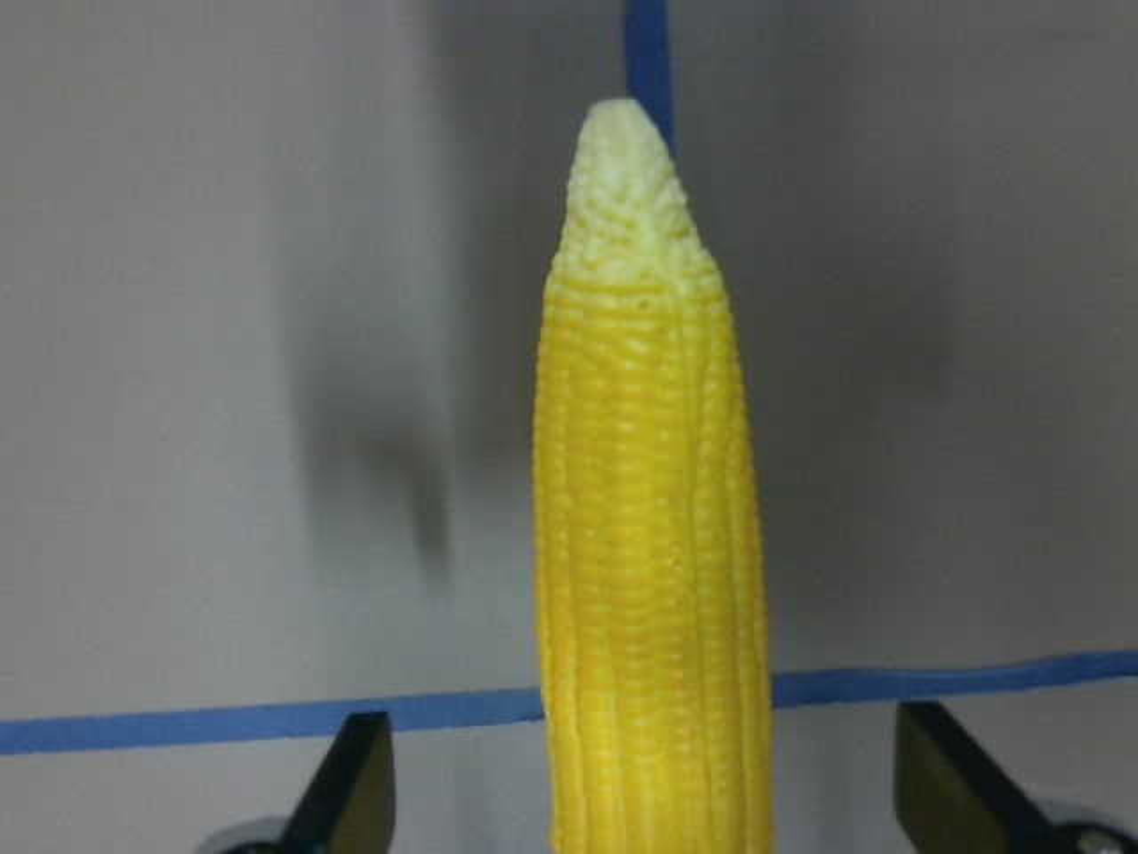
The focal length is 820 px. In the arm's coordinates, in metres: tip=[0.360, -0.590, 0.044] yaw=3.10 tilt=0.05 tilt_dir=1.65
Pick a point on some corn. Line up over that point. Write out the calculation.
Corn: at (649, 552)
Spot straight below the gripper: (635, 713)
Gap right in the image ≈ 0.003 m
Gap up in the image ≈ 0.033 m
Image right, in the arm's axes = (cos(yaw), sin(yaw)) = (cos(3.10), sin(3.10)) = (-0.999, 0.042)
Image up, in the arm's axes = (-sin(yaw), cos(yaw)) = (-0.042, -0.999)
Move = gap right × image right + gap up × image up = 0.003 × (-0.999, 0.042) + 0.033 × (-0.042, -0.999) = (-0.004, -0.033) m
Goal = tip + move = (0.360, -0.590) + (-0.004, -0.033) = (0.356, -0.623) m
Length of the move = √((-0.004)² + (-0.033)²) = 0.033 m
Lined up before moving (within 0.02 m)? 0.033 ≥ 0.02, so no
